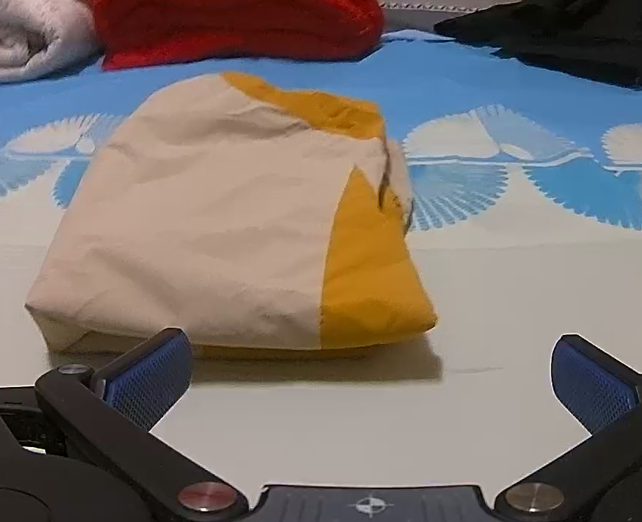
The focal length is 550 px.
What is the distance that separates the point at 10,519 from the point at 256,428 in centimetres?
32.3

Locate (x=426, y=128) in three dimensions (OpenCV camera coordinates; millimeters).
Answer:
(149, -187, 767)

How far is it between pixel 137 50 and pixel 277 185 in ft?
2.440

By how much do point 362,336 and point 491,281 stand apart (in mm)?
169

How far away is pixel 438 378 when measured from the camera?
0.395 m

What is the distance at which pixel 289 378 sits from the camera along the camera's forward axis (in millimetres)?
402

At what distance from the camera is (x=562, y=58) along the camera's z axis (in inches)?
39.01

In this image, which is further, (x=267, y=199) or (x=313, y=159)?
(x=313, y=159)

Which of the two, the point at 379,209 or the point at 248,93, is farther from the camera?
the point at 248,93

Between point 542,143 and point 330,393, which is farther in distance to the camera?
point 542,143

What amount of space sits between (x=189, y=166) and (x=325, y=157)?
13.3 centimetres

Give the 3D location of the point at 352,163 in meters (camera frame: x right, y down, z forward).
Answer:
(0.030, -0.094, 0.534)

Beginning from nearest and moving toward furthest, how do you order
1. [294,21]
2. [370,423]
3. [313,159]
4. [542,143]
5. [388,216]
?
[370,423], [388,216], [313,159], [542,143], [294,21]

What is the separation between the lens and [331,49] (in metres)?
1.033

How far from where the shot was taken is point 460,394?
0.381 m

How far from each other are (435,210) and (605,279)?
0.643 ft

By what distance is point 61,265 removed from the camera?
39.5cm

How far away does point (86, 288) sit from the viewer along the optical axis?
0.383 meters

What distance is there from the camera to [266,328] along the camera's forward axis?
375 millimetres

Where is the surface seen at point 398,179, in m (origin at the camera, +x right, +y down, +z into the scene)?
(0.085, -0.090, 0.608)

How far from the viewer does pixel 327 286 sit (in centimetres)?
38.8

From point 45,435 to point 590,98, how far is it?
99.5 cm

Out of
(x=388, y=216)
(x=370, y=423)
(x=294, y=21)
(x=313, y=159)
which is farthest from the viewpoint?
(x=294, y=21)
